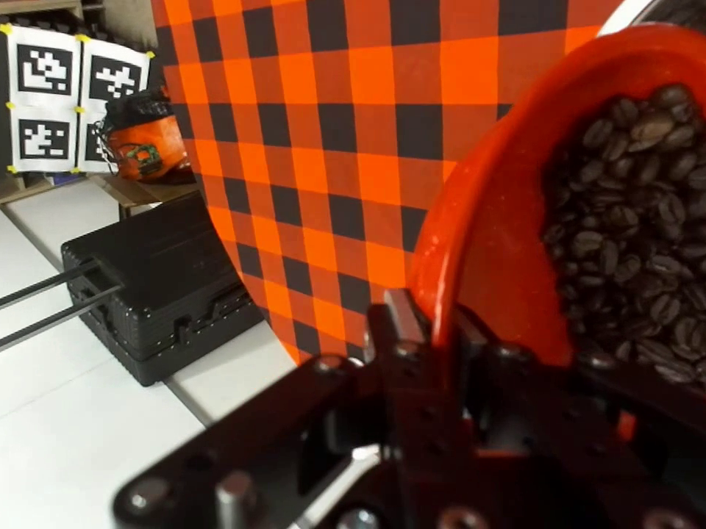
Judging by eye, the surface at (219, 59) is 53.2 centimetres from the camera.
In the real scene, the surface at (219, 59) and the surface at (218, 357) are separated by 131.6 centimetres, point to point.
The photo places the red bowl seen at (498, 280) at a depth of 20.8 centimetres.
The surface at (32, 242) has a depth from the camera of 201.7 centimetres.
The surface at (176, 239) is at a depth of 154.3 centimetres.
